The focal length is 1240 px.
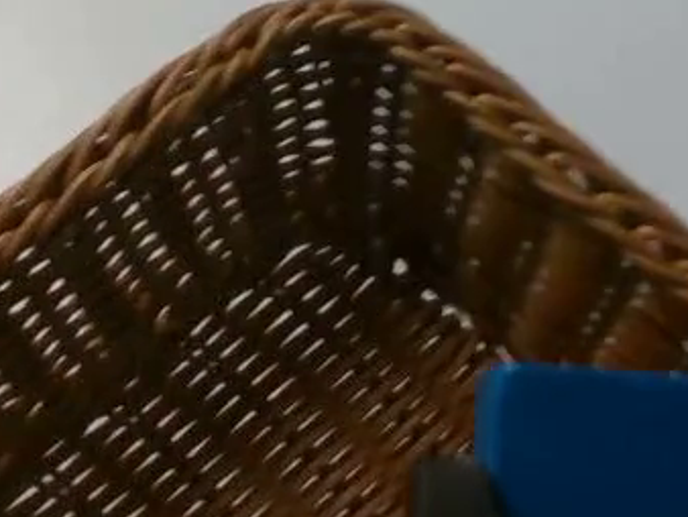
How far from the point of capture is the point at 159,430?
418 mm

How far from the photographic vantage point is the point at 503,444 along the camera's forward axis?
114mm

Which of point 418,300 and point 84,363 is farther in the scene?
point 418,300

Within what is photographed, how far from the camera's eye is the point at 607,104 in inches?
22.04

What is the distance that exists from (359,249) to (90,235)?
0.122 meters

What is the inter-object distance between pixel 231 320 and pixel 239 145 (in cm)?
9.0

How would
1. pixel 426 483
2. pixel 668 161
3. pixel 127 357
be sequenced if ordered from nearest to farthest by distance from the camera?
pixel 426 483 < pixel 127 357 < pixel 668 161

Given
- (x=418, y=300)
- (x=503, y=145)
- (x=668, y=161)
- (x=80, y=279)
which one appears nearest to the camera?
(x=503, y=145)

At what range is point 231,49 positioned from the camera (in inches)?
12.80

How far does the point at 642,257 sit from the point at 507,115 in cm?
4.8

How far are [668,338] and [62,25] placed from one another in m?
0.374

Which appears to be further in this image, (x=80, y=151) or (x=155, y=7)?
(x=155, y=7)

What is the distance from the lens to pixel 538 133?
0.302m

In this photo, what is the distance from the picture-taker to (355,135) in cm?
37.5

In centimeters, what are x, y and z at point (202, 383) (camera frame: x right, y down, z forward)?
(-4.9, 4.3, 42.6)

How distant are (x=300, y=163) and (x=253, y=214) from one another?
24 millimetres

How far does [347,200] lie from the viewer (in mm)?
411

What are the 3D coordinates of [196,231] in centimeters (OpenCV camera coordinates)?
(-4.5, -0.8, 38.0)

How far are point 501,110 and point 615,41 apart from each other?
291mm

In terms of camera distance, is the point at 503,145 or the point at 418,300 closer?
the point at 503,145

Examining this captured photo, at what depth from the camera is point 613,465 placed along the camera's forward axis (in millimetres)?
114

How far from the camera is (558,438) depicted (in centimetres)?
11.4

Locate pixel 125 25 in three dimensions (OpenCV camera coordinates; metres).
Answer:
(-0.104, -0.112, 0.585)
